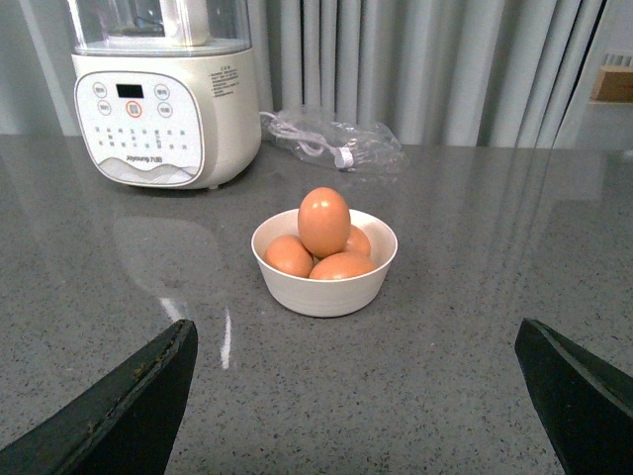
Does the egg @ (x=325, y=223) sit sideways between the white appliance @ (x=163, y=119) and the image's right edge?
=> yes
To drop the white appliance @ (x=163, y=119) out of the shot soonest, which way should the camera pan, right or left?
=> right
